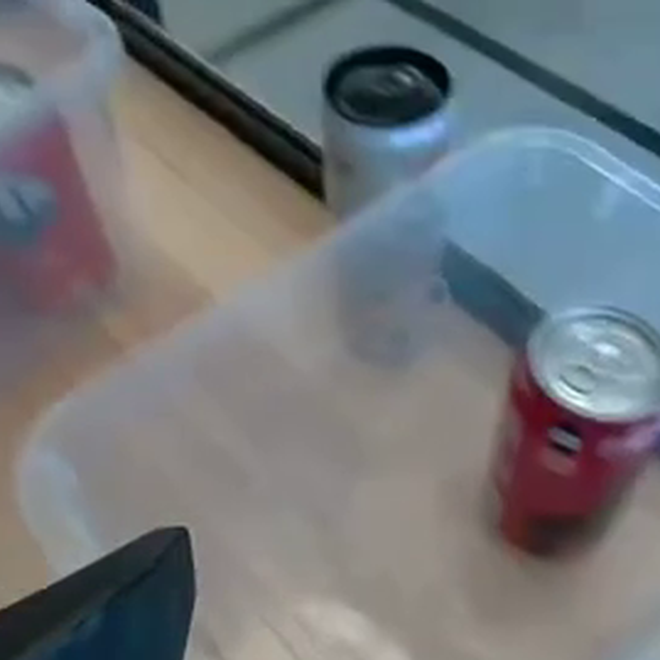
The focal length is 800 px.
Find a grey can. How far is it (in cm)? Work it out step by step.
Position in the image: (386, 82)
Edge pixels: (325, 132), (450, 132)
Size in the image = 450 - 325 = 125 px
True size ≈ 5.3 cm
Depth = focal length × true size / size in the image = 800 × 5.3 / 125 = 33.9 cm
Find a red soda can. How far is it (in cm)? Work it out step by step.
Position in the image: (592, 403)
Edge pixels: (509, 391), (640, 469)
Size in the image = √((640 - 509)² + (469 - 391)²) = 152 px
True size ≈ 5.9 cm
Depth = focal length × true size / size in the image = 800 × 5.9 / 152 = 31.1 cm
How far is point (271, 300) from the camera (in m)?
0.292
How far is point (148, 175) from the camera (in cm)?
53.3
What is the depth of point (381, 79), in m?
0.339
